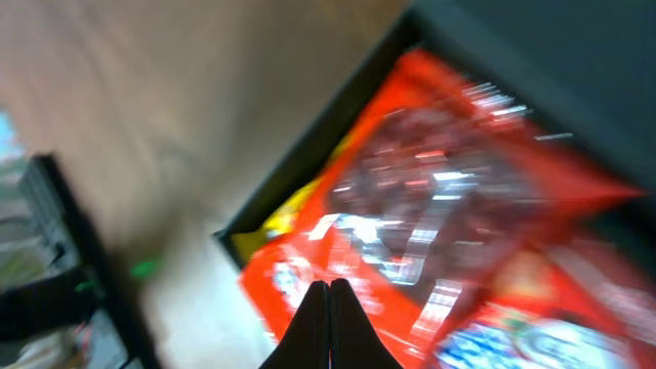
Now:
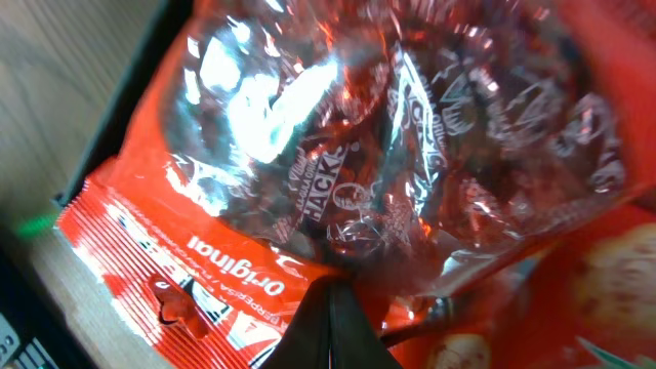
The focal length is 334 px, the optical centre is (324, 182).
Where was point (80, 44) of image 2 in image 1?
[210, 144]
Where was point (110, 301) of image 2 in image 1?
[197, 331]
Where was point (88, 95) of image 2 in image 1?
[209, 177]
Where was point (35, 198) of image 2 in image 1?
[153, 247]
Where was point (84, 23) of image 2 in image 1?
[215, 131]
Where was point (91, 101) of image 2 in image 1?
[211, 181]
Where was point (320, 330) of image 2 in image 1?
on the gripper
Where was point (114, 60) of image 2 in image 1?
[232, 155]
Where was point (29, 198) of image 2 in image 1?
[149, 246]
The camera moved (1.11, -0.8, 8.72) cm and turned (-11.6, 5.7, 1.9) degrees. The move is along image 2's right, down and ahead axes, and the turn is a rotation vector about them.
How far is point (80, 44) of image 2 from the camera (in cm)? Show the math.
Same point in image 1: (210, 144)
Lens distortion: small
With the camera's turn undone = (210, 144) rotated by (11.6, -5.7, -1.9) degrees = (163, 75)
Disparity in x = 163 - 80 = 83 px
Pixels from centre = 163 - 324 = -161 px
Depth = (focal length · move right - pixels from centre · move ahead) / disparity = (334 · 1.11 - (-161) · 8.72) / 83 = (370.74 - (-1403.92)) / 83 = 1774.66 / 83 = 21.4 cm
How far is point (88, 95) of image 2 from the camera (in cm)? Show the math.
Same point in image 1: (209, 177)
Lens distortion: small
With the camera's turn undone = (209, 177) rotated by (11.6, -5.7, -1.9) degrees = (166, 111)
Disparity in x = 166 - 88 = 78 px
Pixels from centre = 166 - 324 = -158 px
Depth = (focal length · move right - pixels from centre · move ahead) / disparity = (334 · 1.11 - (-158) · 8.72) / 78 = (370.74 - (-1377.76)) / 78 = 1748.5 / 78 = 22.4 cm
